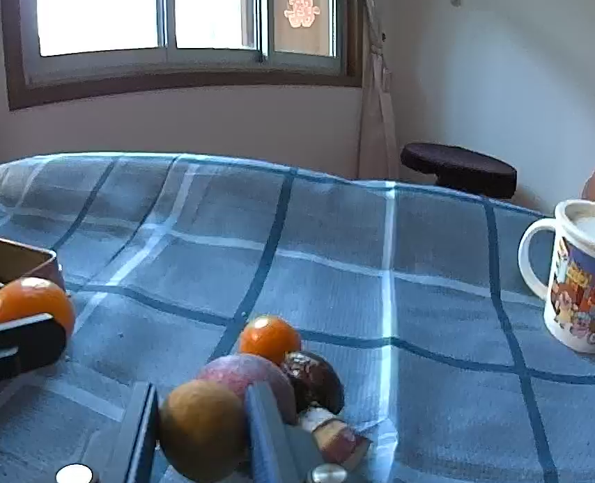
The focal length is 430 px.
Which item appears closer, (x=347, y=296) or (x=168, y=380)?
(x=168, y=380)

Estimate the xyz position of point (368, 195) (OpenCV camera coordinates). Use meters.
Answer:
(0.070, -0.045, 0.415)

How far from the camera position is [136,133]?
1.380 metres

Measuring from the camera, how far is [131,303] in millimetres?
284

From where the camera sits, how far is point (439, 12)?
2204mm

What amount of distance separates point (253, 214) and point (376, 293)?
143 millimetres

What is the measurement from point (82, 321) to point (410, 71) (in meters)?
2.616

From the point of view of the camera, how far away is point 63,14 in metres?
1.112

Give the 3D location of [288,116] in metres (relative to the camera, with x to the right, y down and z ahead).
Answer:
(-0.027, -0.593, 1.975)

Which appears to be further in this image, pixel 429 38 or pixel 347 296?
pixel 429 38

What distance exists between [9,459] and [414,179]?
252.5 cm

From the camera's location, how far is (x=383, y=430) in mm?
199

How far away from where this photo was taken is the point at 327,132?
224.5cm

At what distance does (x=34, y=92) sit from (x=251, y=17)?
1.097 m

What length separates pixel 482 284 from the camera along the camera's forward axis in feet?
1.182

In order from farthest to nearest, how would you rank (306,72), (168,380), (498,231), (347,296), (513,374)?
(306,72) → (498,231) → (347,296) → (513,374) → (168,380)

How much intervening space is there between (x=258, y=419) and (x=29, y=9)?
4.503 feet

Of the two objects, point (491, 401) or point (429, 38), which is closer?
point (491, 401)

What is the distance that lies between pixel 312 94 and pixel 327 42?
44.4 cm

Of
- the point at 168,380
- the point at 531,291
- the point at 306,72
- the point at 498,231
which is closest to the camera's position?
the point at 168,380

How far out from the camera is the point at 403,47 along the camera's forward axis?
7.968ft

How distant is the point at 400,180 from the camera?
2.566 m

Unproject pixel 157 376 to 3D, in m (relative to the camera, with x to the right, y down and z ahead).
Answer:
(-0.078, 0.077, 0.224)
